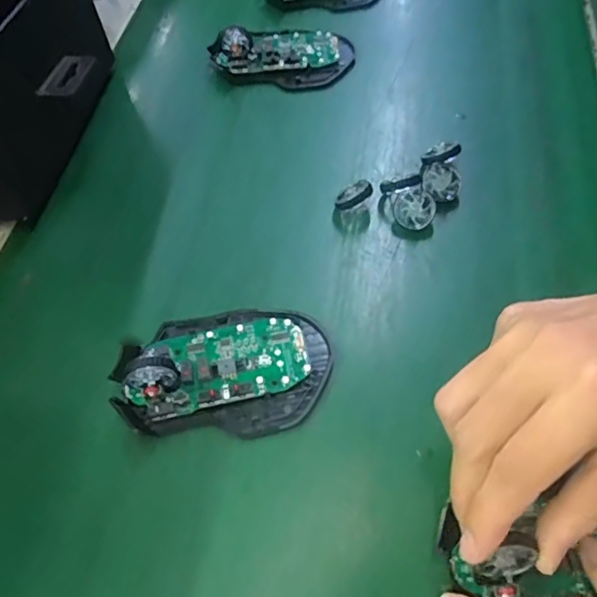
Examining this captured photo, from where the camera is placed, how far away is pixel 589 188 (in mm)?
371

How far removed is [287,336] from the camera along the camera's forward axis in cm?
30.5

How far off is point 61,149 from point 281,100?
175 mm

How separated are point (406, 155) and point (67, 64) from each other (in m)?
0.244

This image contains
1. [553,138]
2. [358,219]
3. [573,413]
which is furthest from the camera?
[553,138]

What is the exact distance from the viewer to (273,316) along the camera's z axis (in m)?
0.315

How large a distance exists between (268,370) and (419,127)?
22.9 centimetres

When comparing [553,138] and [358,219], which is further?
[553,138]

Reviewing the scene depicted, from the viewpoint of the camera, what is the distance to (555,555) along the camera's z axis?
0.207 m

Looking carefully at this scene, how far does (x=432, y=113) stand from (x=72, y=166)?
0.280 m

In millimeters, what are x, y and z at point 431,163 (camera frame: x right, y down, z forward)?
(89, -91, 364)

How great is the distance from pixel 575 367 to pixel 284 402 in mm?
148

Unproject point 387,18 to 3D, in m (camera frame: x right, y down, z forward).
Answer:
(0.081, -0.254, 0.491)

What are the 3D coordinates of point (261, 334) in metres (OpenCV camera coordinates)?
(-0.021, 0.020, 0.307)

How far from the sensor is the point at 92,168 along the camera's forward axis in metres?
0.417

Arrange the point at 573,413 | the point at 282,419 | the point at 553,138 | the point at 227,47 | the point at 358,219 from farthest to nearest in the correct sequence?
1. the point at 227,47
2. the point at 553,138
3. the point at 358,219
4. the point at 282,419
5. the point at 573,413

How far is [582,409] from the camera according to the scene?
7.09 inches

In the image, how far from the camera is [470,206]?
0.365 meters

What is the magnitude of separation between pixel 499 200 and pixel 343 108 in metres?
0.146

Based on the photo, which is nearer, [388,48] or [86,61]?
[86,61]

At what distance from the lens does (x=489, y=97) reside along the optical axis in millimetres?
424

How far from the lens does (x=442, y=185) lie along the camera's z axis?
0.358 meters
